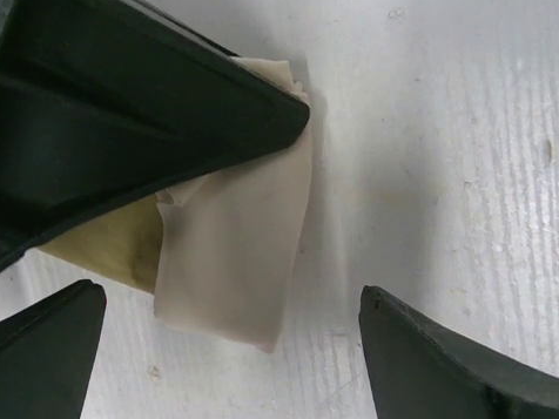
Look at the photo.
Pixel [180, 270] appears at a camera distance of 16 cm.
Pixel [359, 362] appears at a camera distance of 17 cm.
The straight-line distance between pixel [103, 73] and pixel [358, 262] is 9 cm.
